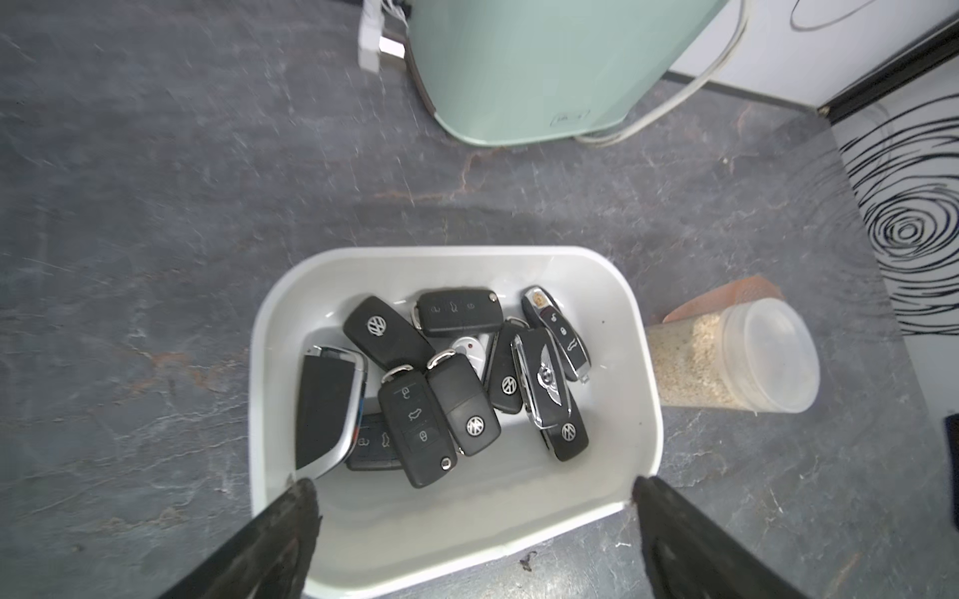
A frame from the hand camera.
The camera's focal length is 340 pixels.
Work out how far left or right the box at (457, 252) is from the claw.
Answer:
left: 1.1 cm
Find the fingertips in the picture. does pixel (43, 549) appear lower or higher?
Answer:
lower
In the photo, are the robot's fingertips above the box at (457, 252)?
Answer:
no
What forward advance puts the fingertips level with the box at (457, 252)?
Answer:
13.9 cm
